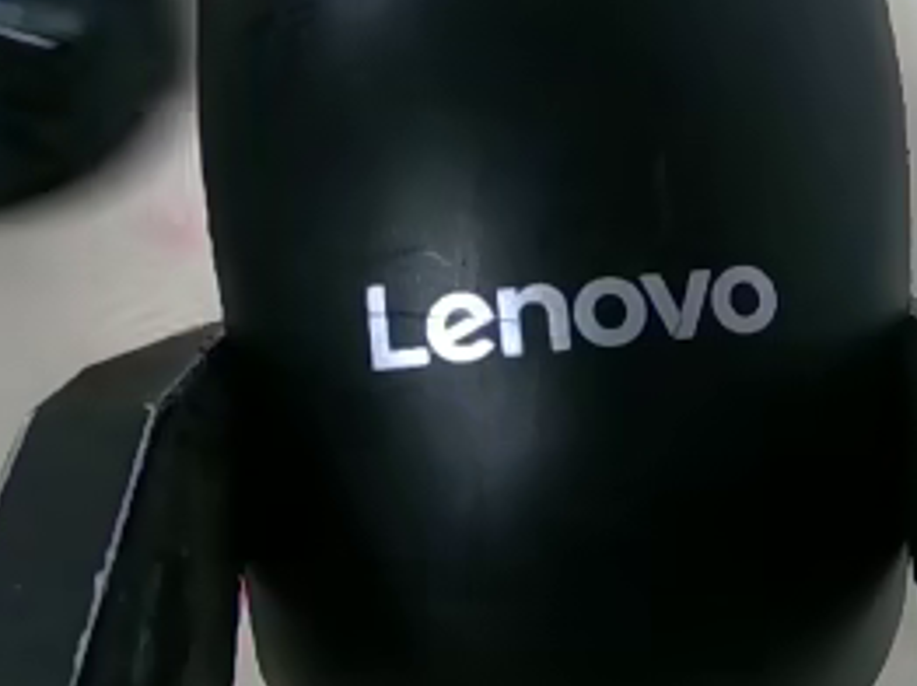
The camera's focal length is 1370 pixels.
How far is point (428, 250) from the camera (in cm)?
8.5
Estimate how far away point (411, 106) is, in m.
0.088
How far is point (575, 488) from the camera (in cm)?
8.1
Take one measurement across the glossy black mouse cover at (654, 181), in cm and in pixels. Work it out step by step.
True size ≈ 4.9 cm
Edges: (213, 226), (903, 157)
Size in pixels = √((903 − 213)² + (226 − 157)²) = 693 px
